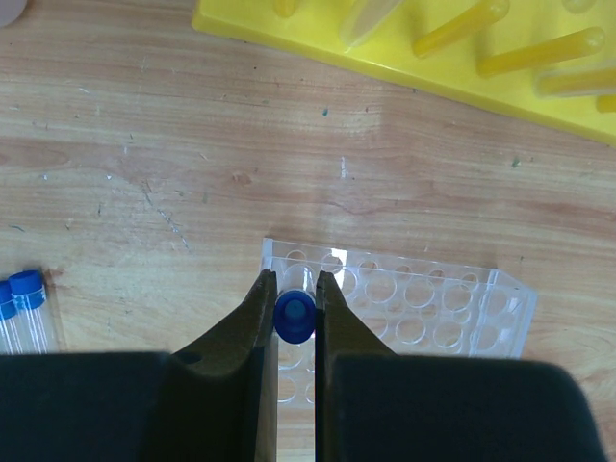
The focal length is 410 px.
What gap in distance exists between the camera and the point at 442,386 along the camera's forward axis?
0.107 feet

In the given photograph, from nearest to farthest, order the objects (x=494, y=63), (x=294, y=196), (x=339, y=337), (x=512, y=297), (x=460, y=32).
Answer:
1. (x=339, y=337)
2. (x=460, y=32)
3. (x=494, y=63)
4. (x=294, y=196)
5. (x=512, y=297)

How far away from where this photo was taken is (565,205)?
22.1cm

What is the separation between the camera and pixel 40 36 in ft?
0.606

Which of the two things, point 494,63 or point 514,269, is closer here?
point 494,63

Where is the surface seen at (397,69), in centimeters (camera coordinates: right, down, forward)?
(4.1, -7.3, 18.6)

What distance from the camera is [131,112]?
0.195 metres

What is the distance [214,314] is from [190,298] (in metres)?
0.015

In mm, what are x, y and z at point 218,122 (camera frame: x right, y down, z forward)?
(-43, -52, 199)

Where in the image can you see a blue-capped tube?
(295, 316)

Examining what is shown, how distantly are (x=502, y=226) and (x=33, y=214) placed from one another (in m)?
0.241

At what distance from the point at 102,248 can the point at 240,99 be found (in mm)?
101

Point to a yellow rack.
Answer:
(452,58)

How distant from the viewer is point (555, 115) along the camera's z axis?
0.643ft

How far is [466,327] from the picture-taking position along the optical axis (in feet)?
0.767

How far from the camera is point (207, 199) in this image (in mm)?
207

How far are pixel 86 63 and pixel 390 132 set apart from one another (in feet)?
0.478

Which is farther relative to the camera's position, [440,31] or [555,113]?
[555,113]

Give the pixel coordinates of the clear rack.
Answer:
(434, 308)

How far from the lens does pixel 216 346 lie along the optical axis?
0.265 feet
